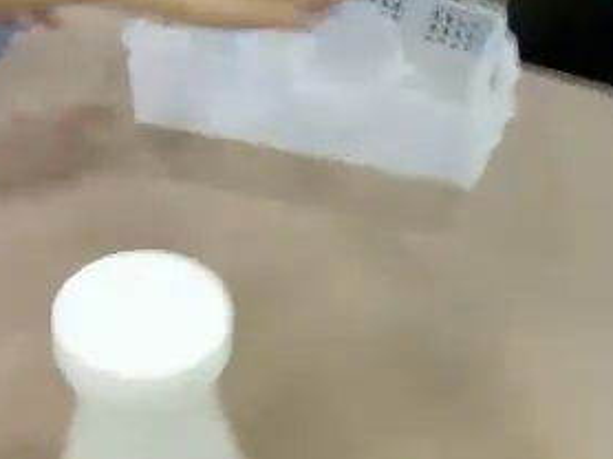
| the white cap near (140, 321) distance from the white basket near (411, 111) | 37.4 cm |
| width of the white cap near (140, 321) in scene | 5.1 cm |
| depth order the white basket near (411, 111) vs the white cap near (140, 321) - farther | the white basket |
